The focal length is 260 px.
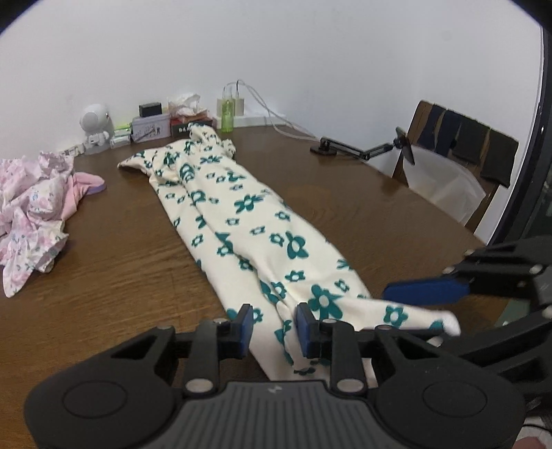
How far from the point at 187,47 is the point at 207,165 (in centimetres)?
47.7

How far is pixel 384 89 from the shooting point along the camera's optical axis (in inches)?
33.20

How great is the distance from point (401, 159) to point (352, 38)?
1.577ft

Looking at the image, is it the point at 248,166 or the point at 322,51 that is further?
the point at 322,51

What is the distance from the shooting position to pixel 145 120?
1.738 ft

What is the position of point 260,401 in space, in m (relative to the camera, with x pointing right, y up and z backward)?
(-0.004, -0.036, -0.054)

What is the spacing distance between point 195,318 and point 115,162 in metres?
0.445

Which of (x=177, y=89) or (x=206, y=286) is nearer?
(x=206, y=286)

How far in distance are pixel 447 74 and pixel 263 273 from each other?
121.4 centimetres

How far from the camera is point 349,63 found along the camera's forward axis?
71.9 centimetres

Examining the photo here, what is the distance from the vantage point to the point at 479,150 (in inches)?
22.17

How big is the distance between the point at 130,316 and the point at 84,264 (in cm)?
9.9

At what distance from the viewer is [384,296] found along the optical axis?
171 millimetres

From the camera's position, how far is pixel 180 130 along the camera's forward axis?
1.876ft

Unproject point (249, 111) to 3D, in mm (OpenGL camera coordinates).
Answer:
(-78, 413, -694)

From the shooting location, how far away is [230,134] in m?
0.598

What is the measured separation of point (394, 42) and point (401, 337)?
115.8cm

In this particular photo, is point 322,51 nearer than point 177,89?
No

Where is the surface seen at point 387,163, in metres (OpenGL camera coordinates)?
(0.536, 0.408, -1.101)

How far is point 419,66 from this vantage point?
0.819 metres

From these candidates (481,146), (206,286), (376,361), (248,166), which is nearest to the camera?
(376,361)

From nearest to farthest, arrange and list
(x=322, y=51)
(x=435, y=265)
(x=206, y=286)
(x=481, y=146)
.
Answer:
(x=206, y=286)
(x=435, y=265)
(x=481, y=146)
(x=322, y=51)

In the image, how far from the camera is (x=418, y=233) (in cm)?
30.6
